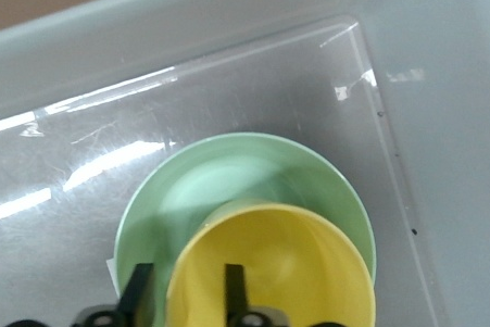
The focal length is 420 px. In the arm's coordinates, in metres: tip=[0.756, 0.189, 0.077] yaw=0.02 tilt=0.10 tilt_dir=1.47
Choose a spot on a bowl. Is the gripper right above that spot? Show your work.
Bowl: at (223, 173)
Spot straight below the gripper: (190, 288)
Offset right in the picture: about 0.017 m
Offset up in the picture: about 0.048 m
Picture right, in the arm's axes = (cos(yaw), sin(yaw)) = (cos(0.02), sin(0.02)) = (1.000, 0.020)
Picture up, in the arm's axes = (-sin(yaw), cos(yaw)) = (-0.020, 1.000)
Move = offset right * picture right + offset up * picture up = 0.017 * (1.000, 0.020) + 0.048 * (-0.020, 1.000) = (0.016, 0.048) m
New position = tip + move = (0.756, 0.189) + (0.016, 0.048) = (0.772, 0.237) m
Distance to move = sqrt(0.016^2 + 0.048^2) = 0.051 m
Lined up (within 0.02 m)? 0.051 >= 0.02, so no
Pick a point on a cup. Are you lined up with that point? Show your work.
Cup: at (280, 278)
Spot straight below the gripper: (190, 288)
Offset right in the picture: about 0.046 m
Offset up in the picture: about -0.007 m (measured parallel to the ground, though from here the point appears above the landing spot)
Picture right, in the arm's axes = (cos(yaw), sin(yaw)) = (cos(0.02), sin(0.02)) = (1.000, 0.020)
Picture up, in the arm's axes = (-sin(yaw), cos(yaw)) = (-0.020, 1.000)
Move = offset right * picture right + offset up * picture up = 0.046 * (1.000, 0.020) + (-0.007) * (-0.020, 1.000) = (0.046, -0.006) m
New position = tip + move = (0.756, 0.189) + (0.046, -0.006) = (0.802, 0.183) m
Distance to move = sqrt(0.046^2 + (-0.006)^2) = 0.046 m
Lined up (within 0.02 m)? 0.046 >= 0.02, so no
